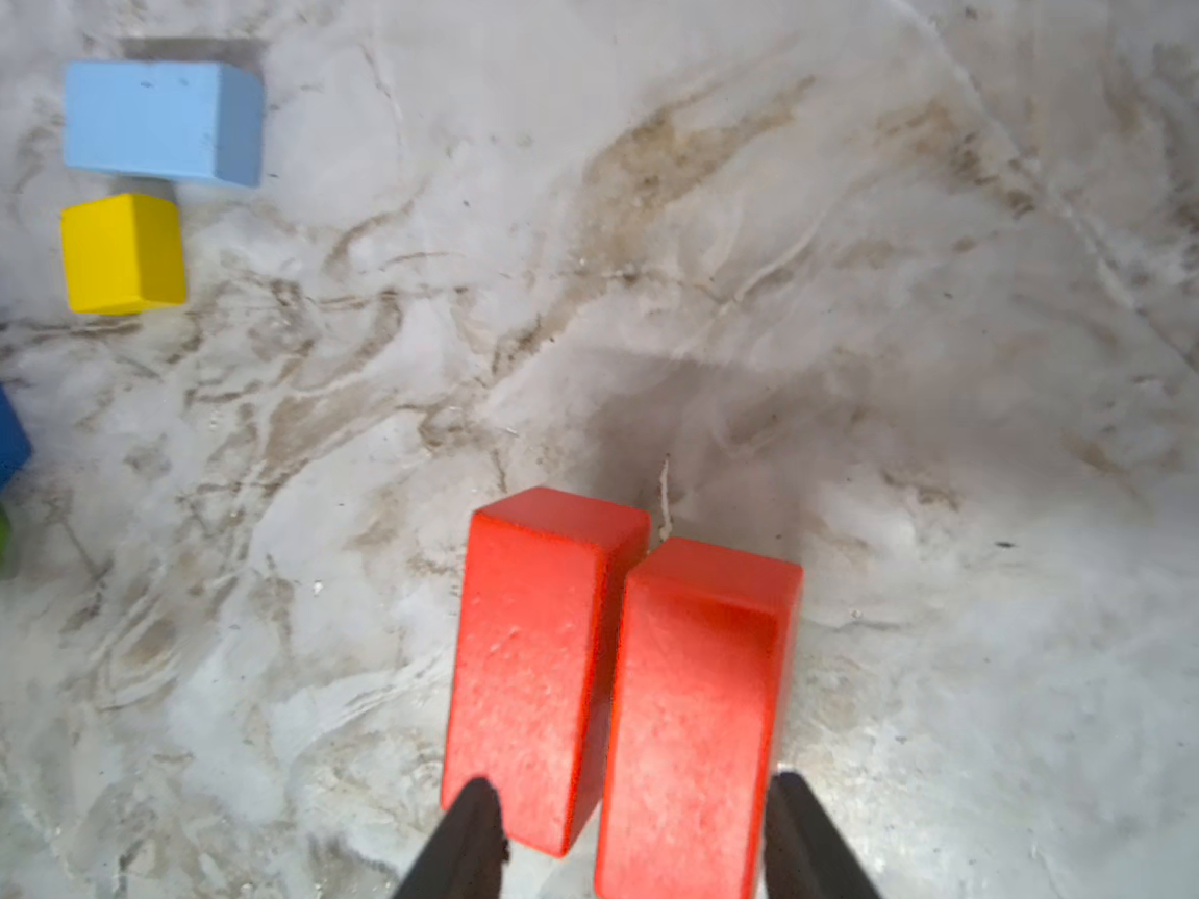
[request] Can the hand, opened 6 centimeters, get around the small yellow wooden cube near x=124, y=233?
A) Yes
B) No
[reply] A) Yes
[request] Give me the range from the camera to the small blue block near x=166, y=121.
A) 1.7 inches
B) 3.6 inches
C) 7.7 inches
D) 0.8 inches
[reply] C) 7.7 inches
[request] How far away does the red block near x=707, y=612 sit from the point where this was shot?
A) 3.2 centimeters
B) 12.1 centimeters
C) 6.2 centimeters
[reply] B) 12.1 centimeters
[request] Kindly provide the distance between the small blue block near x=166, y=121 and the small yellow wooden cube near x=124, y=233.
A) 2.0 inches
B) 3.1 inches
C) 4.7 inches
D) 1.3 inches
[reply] D) 1.3 inches
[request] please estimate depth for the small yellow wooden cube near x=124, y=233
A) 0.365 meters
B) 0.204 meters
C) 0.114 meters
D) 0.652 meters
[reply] B) 0.204 meters
